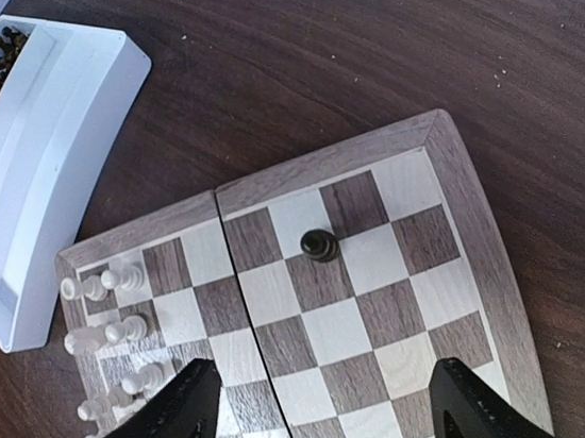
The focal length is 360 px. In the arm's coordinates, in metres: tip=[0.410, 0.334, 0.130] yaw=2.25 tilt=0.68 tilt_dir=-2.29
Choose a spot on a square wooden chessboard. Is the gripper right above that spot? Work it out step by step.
Square wooden chessboard: at (327, 350)
Where the gripper would land: (348, 337)
Error right in the image ~ -0.011 m
Error up in the image ~ -0.006 m
Image right, in the arm's axes = (cos(yaw), sin(yaw)) = (cos(2.25), sin(2.25)) = (-0.628, 0.778)
Image up, in the arm's axes = (-sin(yaw), cos(yaw)) = (-0.778, -0.628)
Move = error right * image right + error up * image up = -0.011 * (-0.628, 0.778) + (-0.006) * (-0.778, -0.628) = (0.012, -0.005) m
Target = tip + move = (0.410, 0.334) + (0.012, -0.005) = (0.422, 0.329) m
Length of the move = sqrt(0.012**2 + (-0.005)**2) = 0.013 m
Lined up (within 0.02 m)? 0.013 < 0.02, so yes
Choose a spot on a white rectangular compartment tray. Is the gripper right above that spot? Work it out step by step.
White rectangular compartment tray: at (76, 79)
Where the gripper would land: (348, 337)
Error right in the image ~ -0.239 m
Error up in the image ~ 0.198 m
Image right, in the arm's axes = (cos(yaw), sin(yaw)) = (cos(2.25), sin(2.25)) = (-0.628, 0.778)
Image up, in the arm's axes = (-sin(yaw), cos(yaw)) = (-0.778, -0.628)
Move = error right * image right + error up * image up = -0.239 * (-0.628, 0.778) + 0.198 * (-0.778, -0.628) = (-0.004, -0.310) m
Target = tip + move = (0.410, 0.334) + (-0.004, -0.310) = (0.406, 0.024) m
Length of the move = sqrt((-0.004)**2 + (-0.310)**2) = 0.310 m
Lined up (within 0.02 m)? 0.310 >= 0.02, so no
